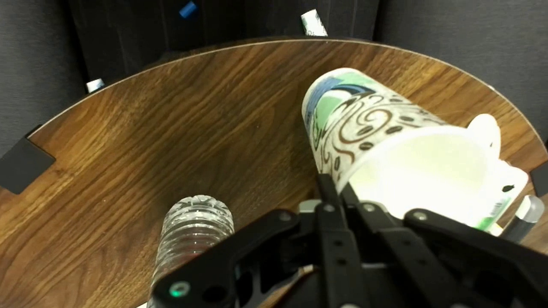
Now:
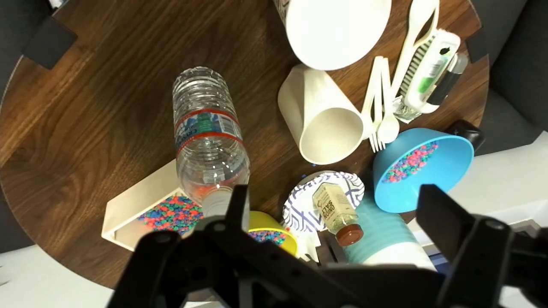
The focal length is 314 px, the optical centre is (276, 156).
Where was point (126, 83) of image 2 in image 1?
[110, 210]
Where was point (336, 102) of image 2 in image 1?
hidden
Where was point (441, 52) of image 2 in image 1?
[503, 189]
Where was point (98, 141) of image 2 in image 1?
[67, 273]
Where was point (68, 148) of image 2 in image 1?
[29, 280]
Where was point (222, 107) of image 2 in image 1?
hidden
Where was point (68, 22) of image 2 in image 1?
[46, 144]
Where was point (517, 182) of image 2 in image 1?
out of view
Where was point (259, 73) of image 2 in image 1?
[274, 203]
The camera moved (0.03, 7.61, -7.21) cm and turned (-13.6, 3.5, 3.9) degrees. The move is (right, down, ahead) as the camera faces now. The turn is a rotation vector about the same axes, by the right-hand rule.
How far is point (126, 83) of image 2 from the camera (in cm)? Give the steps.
Same point in image 1: (110, 210)
Lens distortion: small
Corrected for the turn = (110, 210) rotated by (13.6, -3.5, -3.9) degrees = (89, 148)
Parallax in y = 148 − 83 = 65 px
Pixels from centre = 148 − 156 = -8 px
Depth = (focal length × move down − pixels from centre × move ahead) ÷ parallax = (314 × 7.61 − (-8) × (-7.21)) ÷ 65 = (2389.54 − 57.68) ÷ 65 = 2331.86 ÷ 65 = 35.9 cm
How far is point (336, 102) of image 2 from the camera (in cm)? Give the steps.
Same point in image 1: hidden, so can't triangulate
Estimated depth ≈ 33.4 cm
